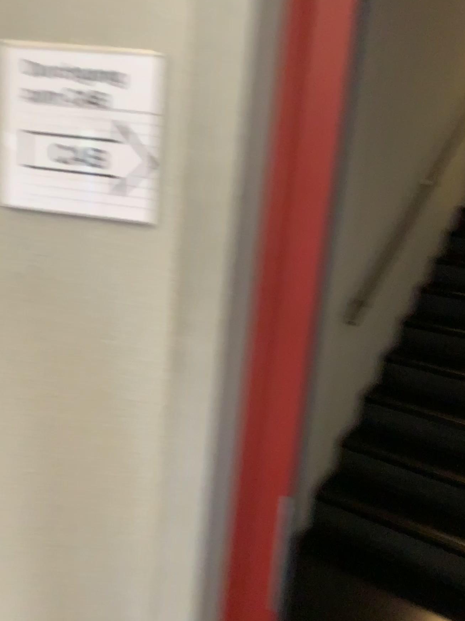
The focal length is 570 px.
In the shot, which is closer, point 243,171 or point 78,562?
point 243,171

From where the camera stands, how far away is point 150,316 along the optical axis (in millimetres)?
778

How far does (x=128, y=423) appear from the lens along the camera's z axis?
829 mm

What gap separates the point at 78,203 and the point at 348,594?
2.06m

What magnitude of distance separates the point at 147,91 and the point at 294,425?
0.52 meters

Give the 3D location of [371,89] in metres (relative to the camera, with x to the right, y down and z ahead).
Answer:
(0.55, -0.87, 2.23)

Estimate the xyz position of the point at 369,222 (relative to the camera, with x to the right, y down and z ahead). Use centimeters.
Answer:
(59, -38, 247)

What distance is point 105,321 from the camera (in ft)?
2.62

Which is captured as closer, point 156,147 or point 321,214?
point 156,147

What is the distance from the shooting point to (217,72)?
0.69 metres

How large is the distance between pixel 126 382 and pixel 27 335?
16 cm

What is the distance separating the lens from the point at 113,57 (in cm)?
72

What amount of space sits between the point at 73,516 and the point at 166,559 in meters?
0.16

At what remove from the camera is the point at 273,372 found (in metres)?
0.86

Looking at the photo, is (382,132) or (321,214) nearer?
(321,214)

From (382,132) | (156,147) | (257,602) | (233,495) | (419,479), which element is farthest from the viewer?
(419,479)

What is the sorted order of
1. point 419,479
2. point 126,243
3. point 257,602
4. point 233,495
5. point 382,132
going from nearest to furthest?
point 126,243 → point 233,495 → point 257,602 → point 382,132 → point 419,479

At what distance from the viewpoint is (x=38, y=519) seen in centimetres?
90

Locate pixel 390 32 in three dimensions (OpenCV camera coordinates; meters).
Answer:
(0.62, -1.09, 2.24)

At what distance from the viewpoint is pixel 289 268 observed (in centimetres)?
82

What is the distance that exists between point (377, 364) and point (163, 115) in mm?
2621

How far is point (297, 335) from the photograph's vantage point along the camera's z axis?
848 millimetres

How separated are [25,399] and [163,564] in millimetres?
327
